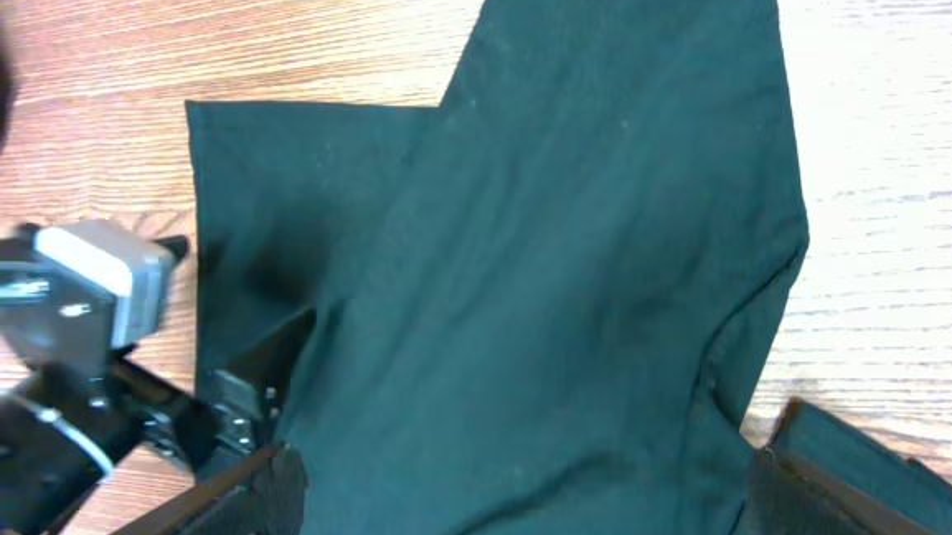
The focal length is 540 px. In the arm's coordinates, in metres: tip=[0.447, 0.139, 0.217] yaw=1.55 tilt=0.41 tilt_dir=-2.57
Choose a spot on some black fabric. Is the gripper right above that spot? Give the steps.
Black fabric: at (576, 230)
Where the gripper would land: (613, 304)
Gap right in the picture ≈ -0.023 m
Gap up in the picture ≈ 0.042 m
Picture right, in the arm's axes = (cos(yaw), sin(yaw)) = (cos(1.55), sin(1.55)) = (0.021, 1.000)
Picture up, in the arm's axes = (-sin(yaw), cos(yaw)) = (-1.000, 0.021)
Move = gap right × picture right + gap up × picture up = -0.023 × (0.021, 1.000) + 0.042 × (-1.000, 0.021) = (-0.042, -0.022) m
Target = tip + move = (0.447, 0.139) + (-0.042, -0.022) = (0.405, 0.117) m
Distance to move = √((-0.042)² + (-0.022)²) = 0.047 m
Lined up (within 0.02 m)? 0.047 ≥ 0.02, so no
